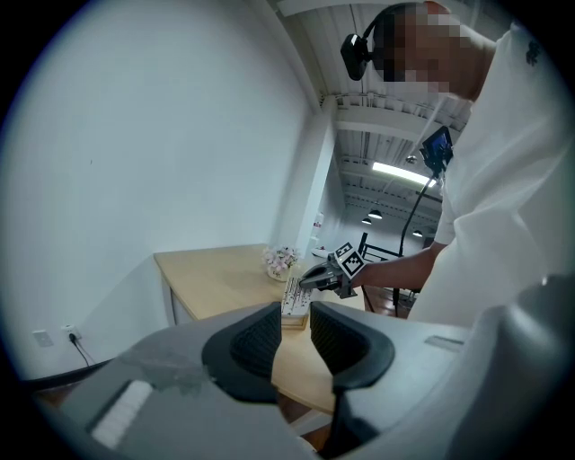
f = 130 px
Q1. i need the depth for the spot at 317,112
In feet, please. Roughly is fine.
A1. 5

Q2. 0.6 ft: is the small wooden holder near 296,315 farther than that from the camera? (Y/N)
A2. Y

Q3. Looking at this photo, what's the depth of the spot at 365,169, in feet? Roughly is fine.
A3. 10

